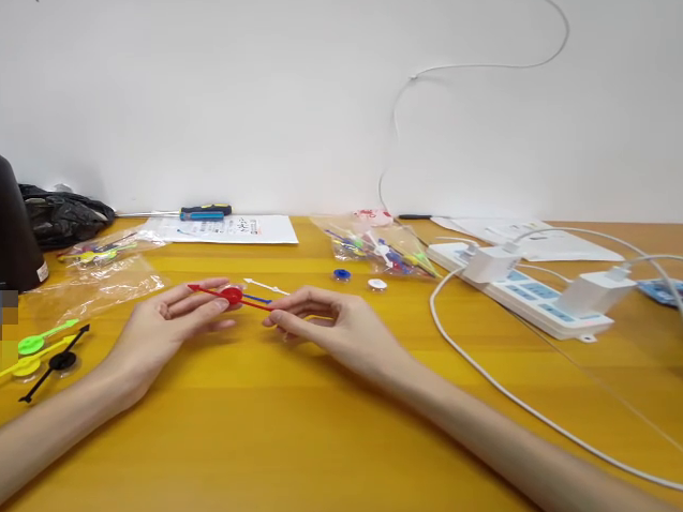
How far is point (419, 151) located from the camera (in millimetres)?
670

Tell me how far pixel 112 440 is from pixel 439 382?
25.6 centimetres

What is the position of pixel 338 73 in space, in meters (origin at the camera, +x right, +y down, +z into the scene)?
(0.000, -0.397, 0.532)

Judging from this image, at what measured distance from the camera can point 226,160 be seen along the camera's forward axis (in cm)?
58.1

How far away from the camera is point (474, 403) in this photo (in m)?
0.310

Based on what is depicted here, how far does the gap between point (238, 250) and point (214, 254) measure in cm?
4.4

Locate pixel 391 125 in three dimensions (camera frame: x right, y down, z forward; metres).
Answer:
(0.086, -0.305, 0.616)

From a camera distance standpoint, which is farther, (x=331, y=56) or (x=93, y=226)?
(x=331, y=56)

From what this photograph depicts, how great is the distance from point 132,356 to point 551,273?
1.948 ft

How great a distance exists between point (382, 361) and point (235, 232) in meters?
0.375

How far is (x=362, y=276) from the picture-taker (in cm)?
53.7

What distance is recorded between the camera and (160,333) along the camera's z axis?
10.91 inches

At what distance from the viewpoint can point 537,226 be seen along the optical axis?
2.760ft

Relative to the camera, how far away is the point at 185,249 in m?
0.511

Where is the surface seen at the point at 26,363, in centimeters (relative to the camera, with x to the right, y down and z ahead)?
(-28.0, 13.7, 25.9)

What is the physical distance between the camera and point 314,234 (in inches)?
23.74

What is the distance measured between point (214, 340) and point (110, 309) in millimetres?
127

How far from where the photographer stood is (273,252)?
564 millimetres

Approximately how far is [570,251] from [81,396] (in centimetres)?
79.0
